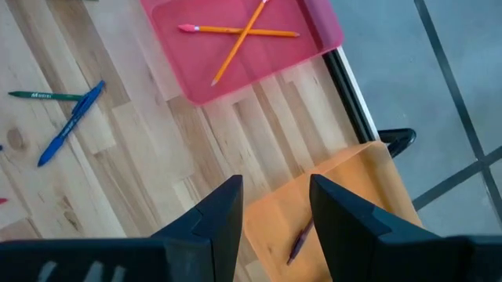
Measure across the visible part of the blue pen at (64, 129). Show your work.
Physical span ~ 14.2 cm
Edge pixels: (37, 166), (101, 81)
Apparent span = sqrt((101 - 37)**2 + (166 - 81)**2) = 106 px
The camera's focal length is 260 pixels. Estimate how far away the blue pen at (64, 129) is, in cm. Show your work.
Depth = focal length * physical span / apparent span = 260 * 14.2 / 106 = 34.8 cm
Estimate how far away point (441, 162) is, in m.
1.573
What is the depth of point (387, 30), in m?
1.501
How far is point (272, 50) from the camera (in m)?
0.427
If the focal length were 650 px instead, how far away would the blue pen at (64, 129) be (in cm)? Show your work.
Depth = focal length * physical span / apparent span = 650 * 14.2 / 106 = 87.1 cm
